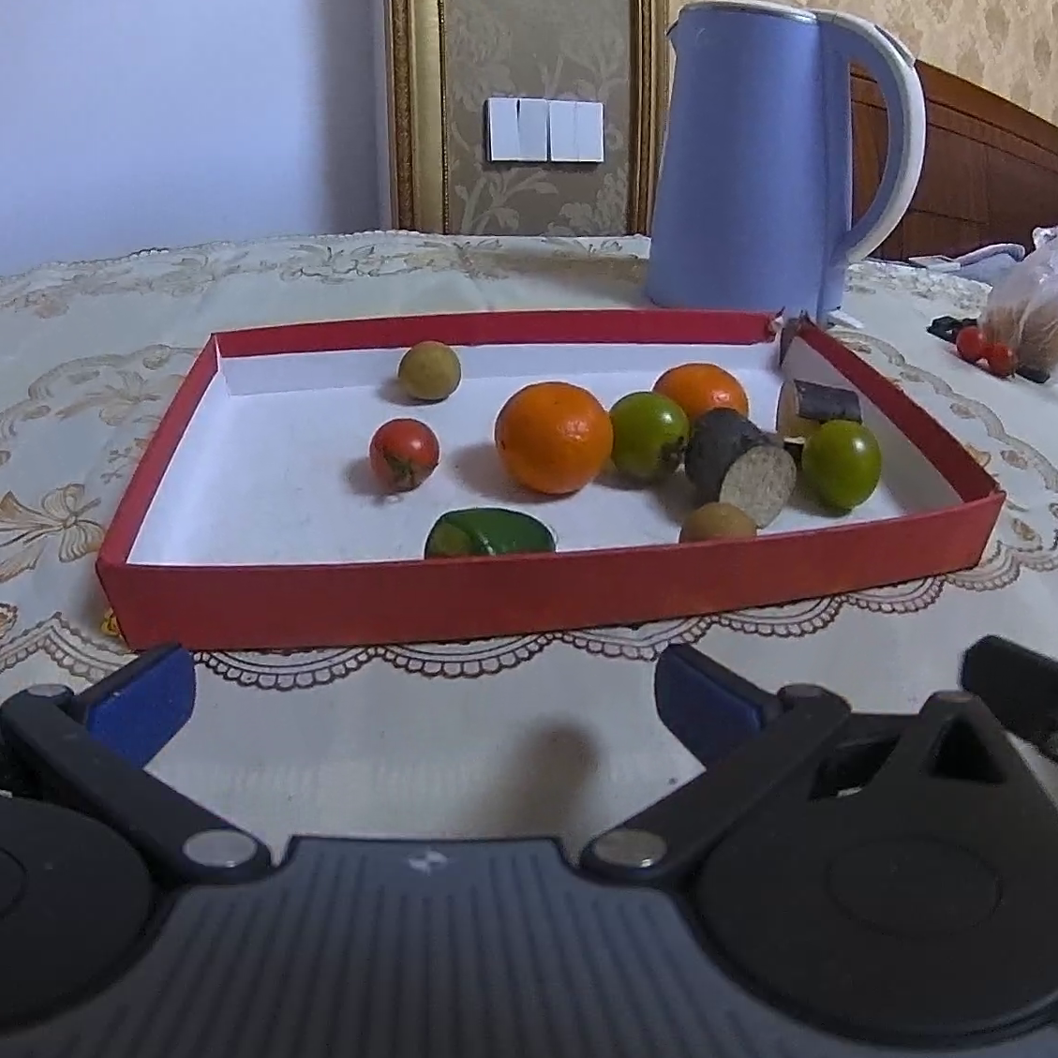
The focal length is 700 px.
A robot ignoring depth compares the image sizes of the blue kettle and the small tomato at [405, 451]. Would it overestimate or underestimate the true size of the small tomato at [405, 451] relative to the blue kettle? Overestimate.
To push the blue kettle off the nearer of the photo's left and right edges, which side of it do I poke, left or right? Left.
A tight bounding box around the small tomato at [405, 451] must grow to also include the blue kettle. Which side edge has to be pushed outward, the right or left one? Right.
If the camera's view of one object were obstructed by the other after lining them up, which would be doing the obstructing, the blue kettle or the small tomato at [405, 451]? The small tomato.
